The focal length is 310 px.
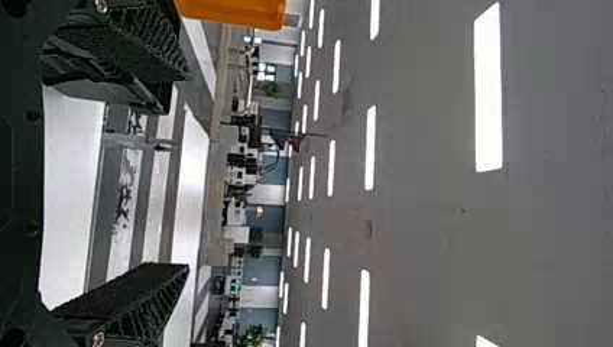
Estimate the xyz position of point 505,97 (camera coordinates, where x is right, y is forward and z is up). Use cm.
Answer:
(137.0, 214.6, 51.4)

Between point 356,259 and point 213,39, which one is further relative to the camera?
point 213,39

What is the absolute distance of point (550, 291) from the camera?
1.707 meters

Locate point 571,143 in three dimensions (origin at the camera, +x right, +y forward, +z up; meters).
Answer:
(1.406, 1.646, 0.149)

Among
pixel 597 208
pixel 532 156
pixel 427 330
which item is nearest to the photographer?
pixel 597 208

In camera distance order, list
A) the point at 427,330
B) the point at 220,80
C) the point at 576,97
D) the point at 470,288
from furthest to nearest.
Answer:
1. the point at 220,80
2. the point at 427,330
3. the point at 470,288
4. the point at 576,97

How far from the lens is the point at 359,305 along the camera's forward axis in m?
4.682

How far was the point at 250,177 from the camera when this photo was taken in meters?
10.244

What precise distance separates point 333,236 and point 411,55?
393.1 cm

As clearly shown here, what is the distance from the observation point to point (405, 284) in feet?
10.942

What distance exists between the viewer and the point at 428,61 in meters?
3.262

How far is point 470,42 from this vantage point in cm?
258.5

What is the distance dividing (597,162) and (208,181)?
6.272 metres

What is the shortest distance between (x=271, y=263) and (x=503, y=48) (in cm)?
1317.0

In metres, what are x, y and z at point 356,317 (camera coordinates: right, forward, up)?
(0.753, 4.729, -2.205)

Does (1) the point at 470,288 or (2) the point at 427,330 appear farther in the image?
(2) the point at 427,330

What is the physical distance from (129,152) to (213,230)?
5.205 meters

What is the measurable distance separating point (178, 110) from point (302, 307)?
6965 millimetres

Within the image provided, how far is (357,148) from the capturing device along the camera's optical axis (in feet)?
17.666

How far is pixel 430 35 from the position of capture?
3.294 m

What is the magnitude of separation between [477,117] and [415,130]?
1009mm

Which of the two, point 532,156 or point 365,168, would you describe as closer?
point 532,156

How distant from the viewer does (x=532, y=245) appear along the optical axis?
1836 mm
